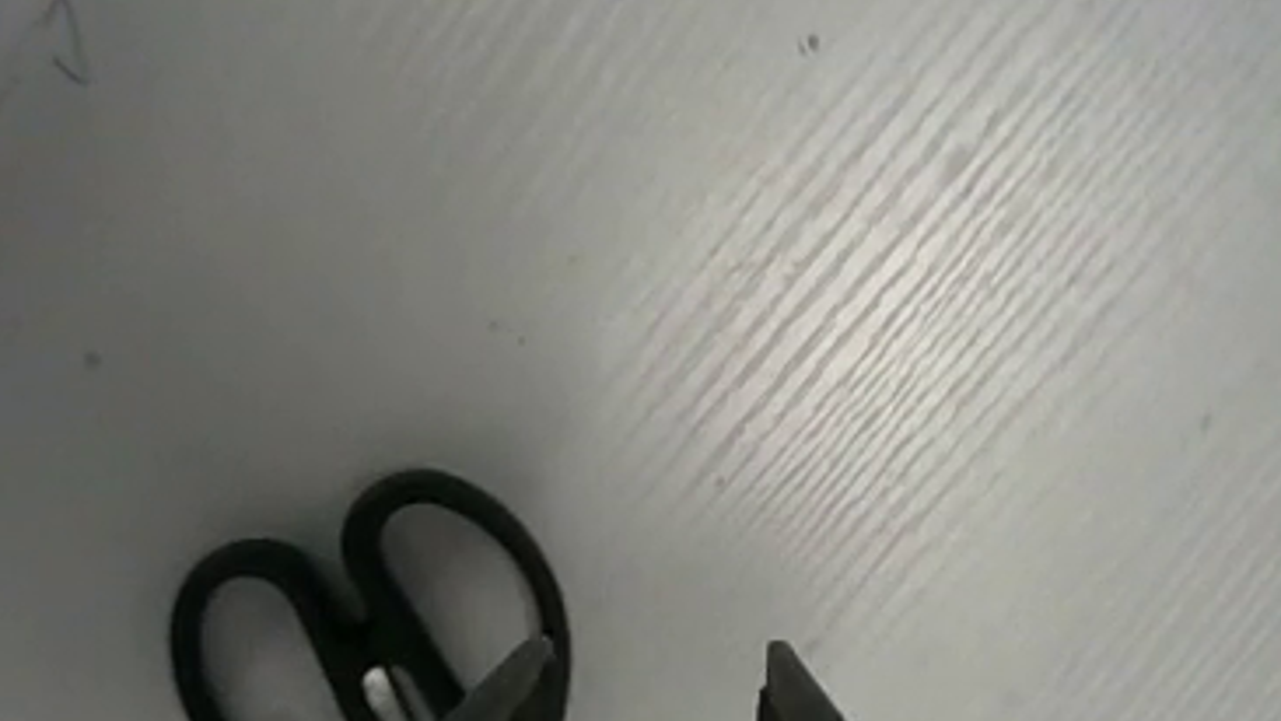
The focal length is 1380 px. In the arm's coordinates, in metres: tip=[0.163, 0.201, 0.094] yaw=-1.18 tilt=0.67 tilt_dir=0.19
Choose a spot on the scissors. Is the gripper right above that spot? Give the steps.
Scissors: at (379, 659)
Going straight down, the gripper lands at: (599, 505)
Gap right in the picture ≈ -0.037 m
Gap up in the picture ≈ -0.024 m
Picture right, in the arm's axes = (cos(yaw), sin(yaw)) = (cos(-1.18), sin(-1.18)) = (0.381, -0.925)
Picture up, in the arm's axes = (-sin(yaw), cos(yaw)) = (0.925, 0.381)
Move = gap right × picture right + gap up × picture up = -0.037 × (0.381, -0.925) + (-0.024) × (0.925, 0.381) = (-0.036, 0.025) m
New position = tip + move = (0.163, 0.201) + (-0.036, 0.025) = (0.127, 0.226) m
Length of the move = √((-0.036)² + 0.025²) = 0.044 m
Lined up (within 0.02 m)? 0.044 ≥ 0.02, so no
